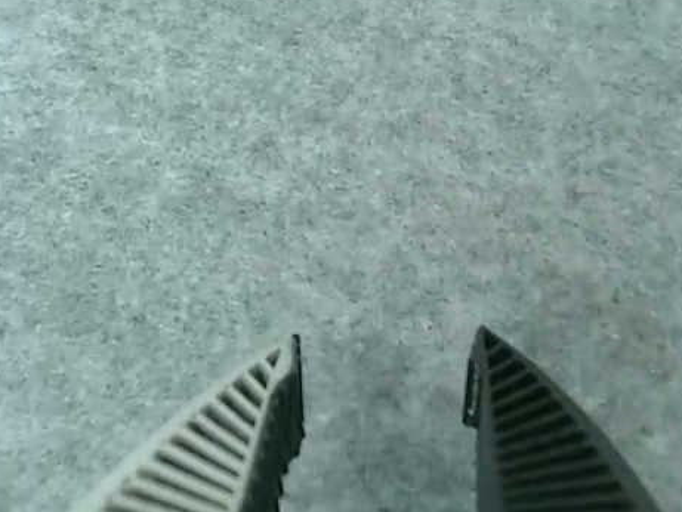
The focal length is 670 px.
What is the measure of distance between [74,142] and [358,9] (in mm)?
103

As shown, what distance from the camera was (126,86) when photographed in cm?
21.4

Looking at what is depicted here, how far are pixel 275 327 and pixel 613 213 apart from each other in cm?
11.2

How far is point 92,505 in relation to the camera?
3.41 inches

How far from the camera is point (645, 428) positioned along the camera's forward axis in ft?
0.601

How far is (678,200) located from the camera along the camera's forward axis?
0.210m

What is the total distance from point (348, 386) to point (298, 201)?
0.190 ft

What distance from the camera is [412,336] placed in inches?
7.43

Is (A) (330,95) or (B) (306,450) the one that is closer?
(B) (306,450)

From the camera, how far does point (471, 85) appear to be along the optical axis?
0.221 metres

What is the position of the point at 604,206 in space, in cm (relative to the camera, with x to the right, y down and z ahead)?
(8.4, -1.6, 20.8)

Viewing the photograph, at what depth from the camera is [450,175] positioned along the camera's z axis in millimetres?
209

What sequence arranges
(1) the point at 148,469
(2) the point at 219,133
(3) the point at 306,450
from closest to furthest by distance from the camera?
(1) the point at 148,469 → (3) the point at 306,450 → (2) the point at 219,133

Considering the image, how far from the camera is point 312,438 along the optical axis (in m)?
0.177

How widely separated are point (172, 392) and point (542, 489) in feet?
0.372

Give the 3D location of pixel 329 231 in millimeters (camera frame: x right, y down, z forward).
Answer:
(-3, -7, 199)

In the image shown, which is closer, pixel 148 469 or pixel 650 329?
pixel 148 469

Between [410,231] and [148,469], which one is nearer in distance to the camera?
[148,469]

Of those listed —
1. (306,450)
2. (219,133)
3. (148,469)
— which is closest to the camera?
(148,469)

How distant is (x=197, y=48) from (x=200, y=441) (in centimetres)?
15.7

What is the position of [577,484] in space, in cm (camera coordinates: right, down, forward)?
(3.4, 3.3, 9.3)

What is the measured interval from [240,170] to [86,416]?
0.081m

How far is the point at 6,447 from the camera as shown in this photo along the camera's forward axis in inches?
6.83
